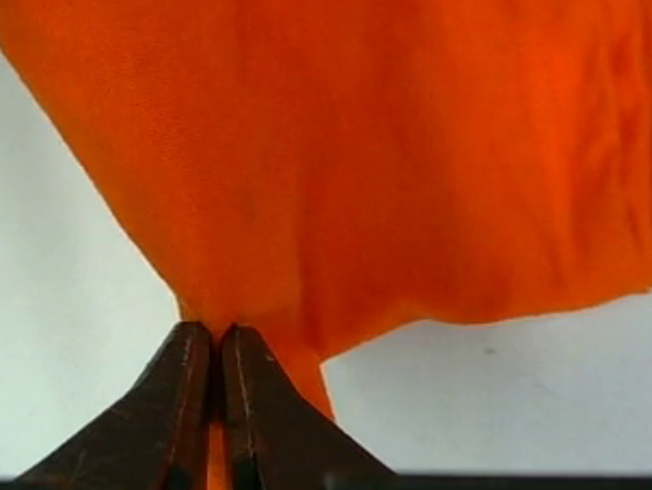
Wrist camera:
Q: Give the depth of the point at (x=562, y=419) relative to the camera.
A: Maybe 27 cm.
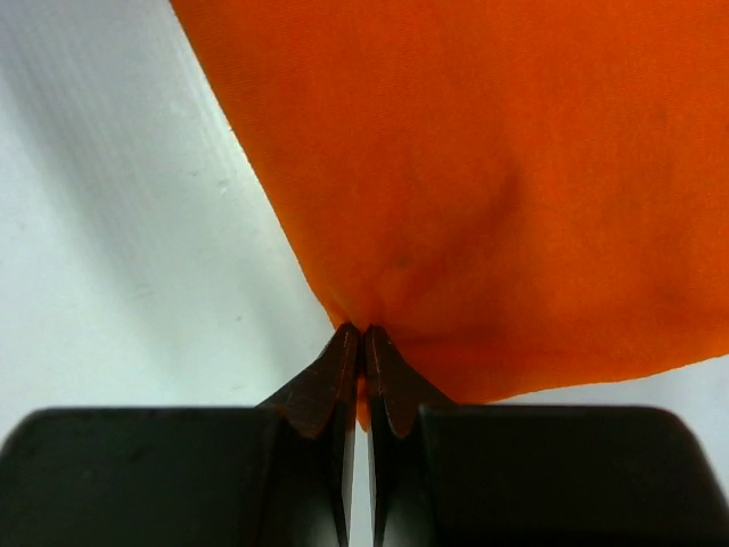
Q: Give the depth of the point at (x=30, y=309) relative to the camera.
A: Maybe 17 cm.
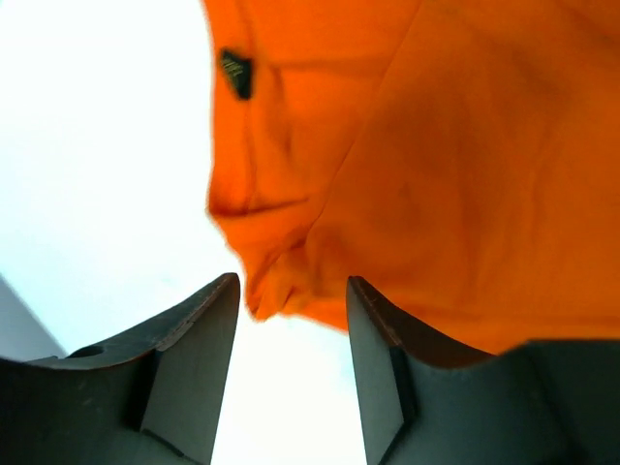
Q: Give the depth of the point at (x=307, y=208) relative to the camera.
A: Maybe 19 cm.
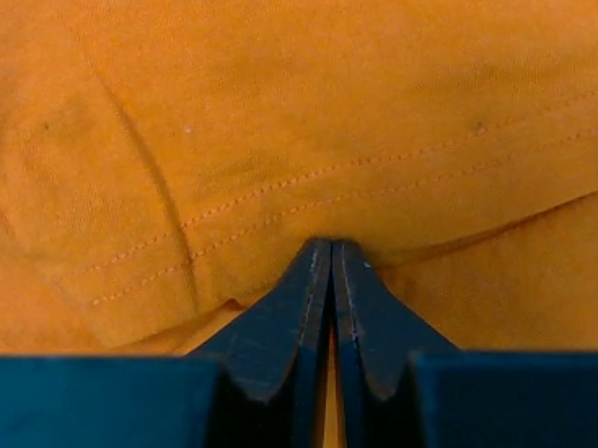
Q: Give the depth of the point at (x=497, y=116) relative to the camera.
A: Maybe 13 cm.
